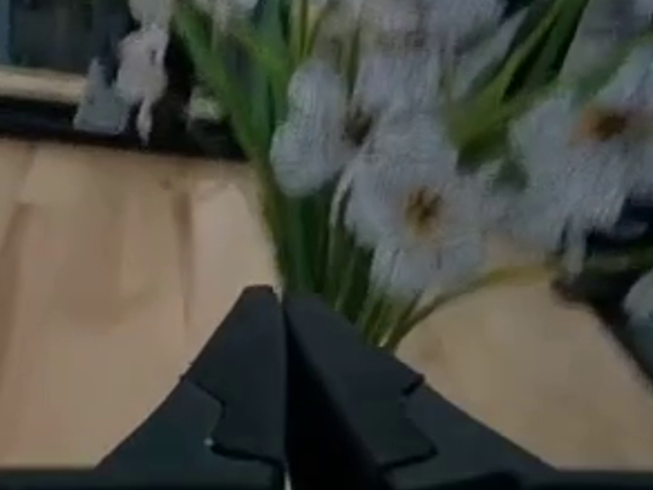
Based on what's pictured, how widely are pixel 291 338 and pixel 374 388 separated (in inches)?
0.65

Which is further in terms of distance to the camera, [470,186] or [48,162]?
[48,162]

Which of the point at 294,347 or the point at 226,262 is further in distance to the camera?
the point at 226,262

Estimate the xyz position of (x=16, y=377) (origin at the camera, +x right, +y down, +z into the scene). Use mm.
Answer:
(-188, 81, 422)

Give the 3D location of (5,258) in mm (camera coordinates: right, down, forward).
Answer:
(-241, 11, 517)

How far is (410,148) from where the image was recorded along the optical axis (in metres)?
0.15

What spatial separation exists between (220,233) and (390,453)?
1.840ft

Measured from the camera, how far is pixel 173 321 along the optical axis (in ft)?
1.65

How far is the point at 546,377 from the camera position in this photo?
0.56 metres

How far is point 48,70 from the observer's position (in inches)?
118.43

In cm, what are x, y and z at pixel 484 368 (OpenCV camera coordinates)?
(11.0, 8.7, 54.4)

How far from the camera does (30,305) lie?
478 mm

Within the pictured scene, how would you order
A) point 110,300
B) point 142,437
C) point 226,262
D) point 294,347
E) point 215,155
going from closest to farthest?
point 142,437 → point 294,347 → point 110,300 → point 226,262 → point 215,155

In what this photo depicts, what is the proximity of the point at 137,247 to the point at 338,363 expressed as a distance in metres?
0.51

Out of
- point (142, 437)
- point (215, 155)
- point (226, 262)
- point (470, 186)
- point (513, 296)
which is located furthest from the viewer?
point (215, 155)

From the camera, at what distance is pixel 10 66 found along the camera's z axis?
9.665 feet

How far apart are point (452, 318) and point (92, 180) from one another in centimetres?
33.8

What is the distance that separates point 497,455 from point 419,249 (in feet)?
0.31

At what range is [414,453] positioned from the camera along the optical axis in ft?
0.21

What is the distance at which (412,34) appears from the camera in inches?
6.35

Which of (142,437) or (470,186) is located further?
(470,186)

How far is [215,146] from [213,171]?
3.3 centimetres

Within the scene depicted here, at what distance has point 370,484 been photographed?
0.07 metres
